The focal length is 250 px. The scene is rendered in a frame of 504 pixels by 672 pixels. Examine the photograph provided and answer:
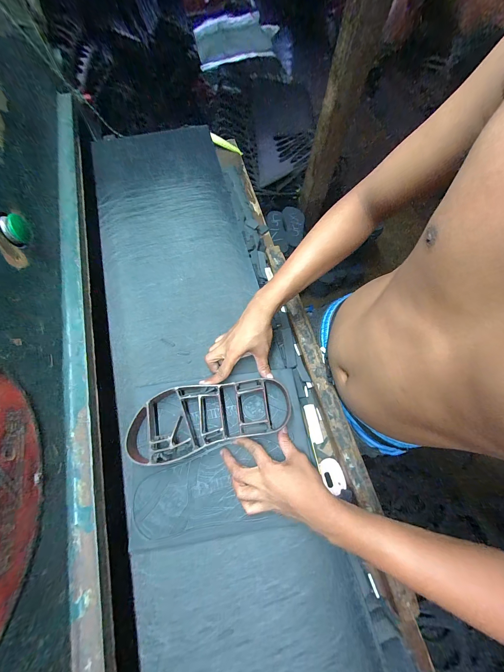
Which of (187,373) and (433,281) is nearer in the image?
(433,281)

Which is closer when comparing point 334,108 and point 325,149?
point 334,108

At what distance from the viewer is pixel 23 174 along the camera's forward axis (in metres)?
0.378

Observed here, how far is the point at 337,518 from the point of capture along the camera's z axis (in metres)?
0.324

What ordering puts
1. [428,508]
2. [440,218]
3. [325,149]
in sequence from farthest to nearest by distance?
[325,149]
[428,508]
[440,218]

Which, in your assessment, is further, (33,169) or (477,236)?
(33,169)

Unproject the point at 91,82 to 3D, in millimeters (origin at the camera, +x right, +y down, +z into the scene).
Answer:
(-788, -1244, 1234)

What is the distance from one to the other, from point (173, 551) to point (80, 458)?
19.6 centimetres

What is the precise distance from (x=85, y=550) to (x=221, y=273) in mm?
475

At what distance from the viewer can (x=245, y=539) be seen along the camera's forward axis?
0.383 metres

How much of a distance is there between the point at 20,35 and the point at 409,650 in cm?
122.4

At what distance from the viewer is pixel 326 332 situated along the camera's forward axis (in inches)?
20.23

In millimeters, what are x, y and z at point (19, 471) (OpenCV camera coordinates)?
(-234, 137, 254)

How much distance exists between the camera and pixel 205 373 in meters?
0.467

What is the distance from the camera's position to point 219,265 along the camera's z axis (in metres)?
0.546

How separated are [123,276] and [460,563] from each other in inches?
26.42

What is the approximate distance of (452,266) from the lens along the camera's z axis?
0.219 metres

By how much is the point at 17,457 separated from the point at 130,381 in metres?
0.206

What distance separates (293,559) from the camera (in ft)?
1.234

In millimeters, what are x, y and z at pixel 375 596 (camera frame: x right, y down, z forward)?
(201, 424, 409)

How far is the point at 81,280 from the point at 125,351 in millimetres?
140

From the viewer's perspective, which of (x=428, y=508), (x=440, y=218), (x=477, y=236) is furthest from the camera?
(x=428, y=508)

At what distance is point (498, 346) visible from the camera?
194mm
